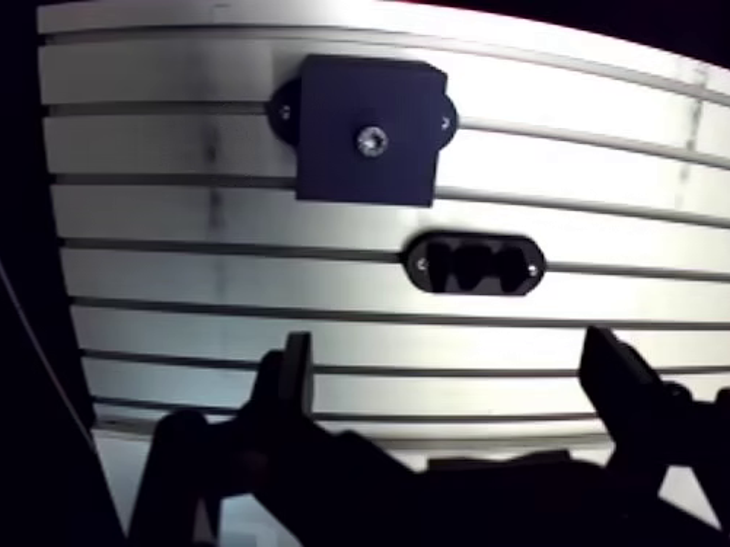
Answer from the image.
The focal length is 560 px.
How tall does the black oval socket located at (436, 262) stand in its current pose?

It's 0.035 m tall.

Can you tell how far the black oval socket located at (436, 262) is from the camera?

About 0.380 m from the camera.

